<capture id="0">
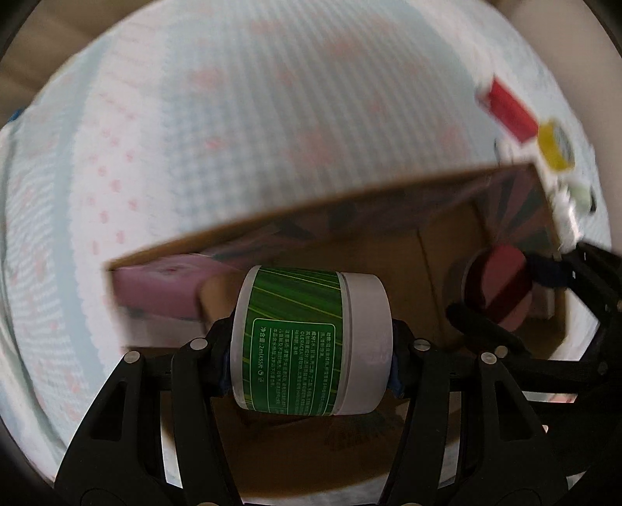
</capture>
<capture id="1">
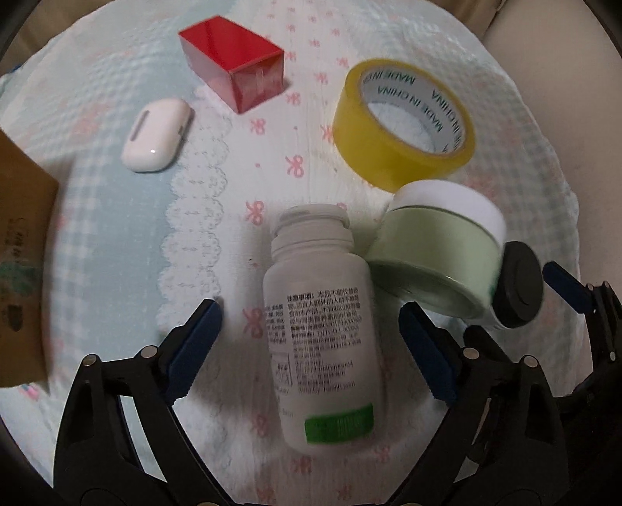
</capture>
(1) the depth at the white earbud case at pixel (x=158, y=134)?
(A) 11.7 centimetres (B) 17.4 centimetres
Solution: A
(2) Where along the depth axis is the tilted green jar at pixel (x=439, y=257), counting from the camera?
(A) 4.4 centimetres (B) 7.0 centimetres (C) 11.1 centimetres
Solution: B
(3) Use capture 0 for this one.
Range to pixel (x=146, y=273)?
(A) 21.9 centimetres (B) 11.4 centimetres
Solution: B
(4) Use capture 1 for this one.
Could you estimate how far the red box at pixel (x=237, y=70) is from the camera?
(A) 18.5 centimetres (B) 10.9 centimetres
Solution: B
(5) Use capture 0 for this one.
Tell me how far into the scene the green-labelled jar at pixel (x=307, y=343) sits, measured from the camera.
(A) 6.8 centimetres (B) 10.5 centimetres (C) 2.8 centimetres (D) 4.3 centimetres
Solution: A
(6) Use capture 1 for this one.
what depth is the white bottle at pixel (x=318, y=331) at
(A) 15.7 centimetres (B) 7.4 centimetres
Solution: B
